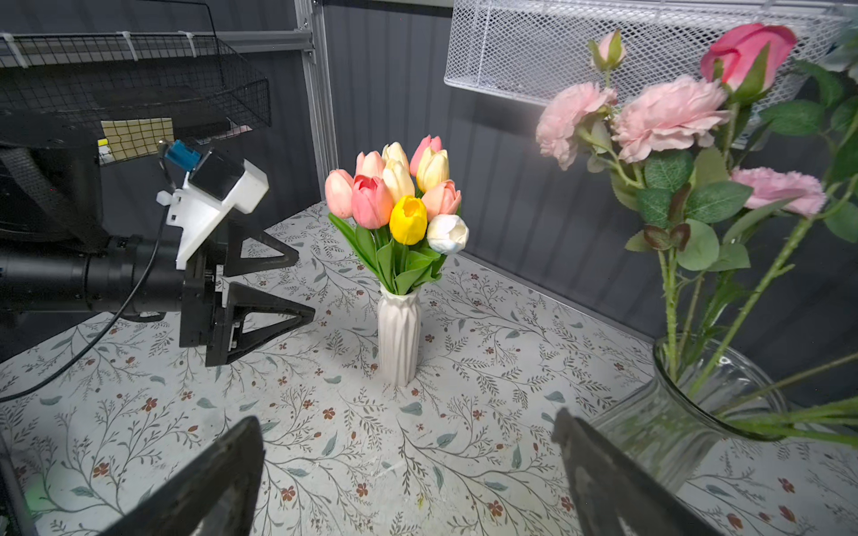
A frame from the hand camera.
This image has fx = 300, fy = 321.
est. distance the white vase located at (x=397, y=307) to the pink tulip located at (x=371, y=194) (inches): 6.5
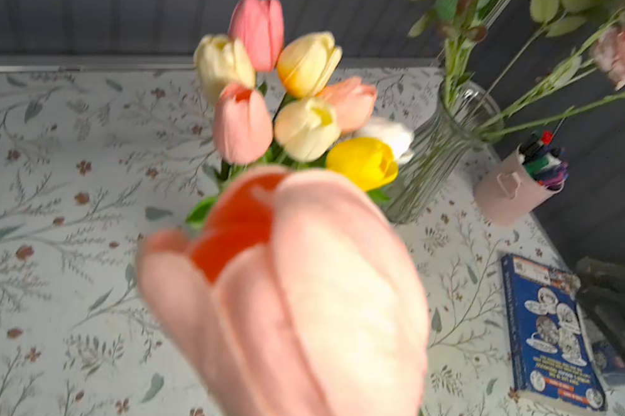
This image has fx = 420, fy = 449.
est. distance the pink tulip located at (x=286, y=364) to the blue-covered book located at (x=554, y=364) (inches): 26.6
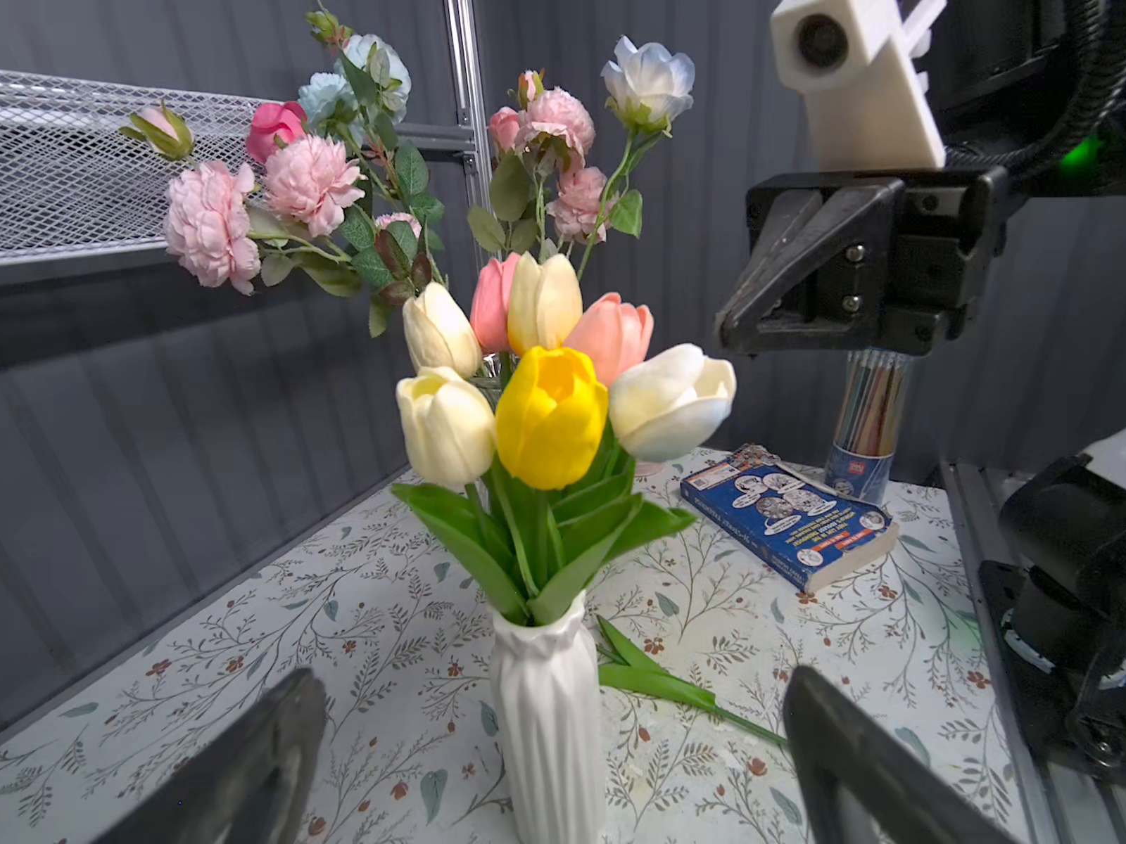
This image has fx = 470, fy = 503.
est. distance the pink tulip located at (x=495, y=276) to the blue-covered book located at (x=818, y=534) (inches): 17.6
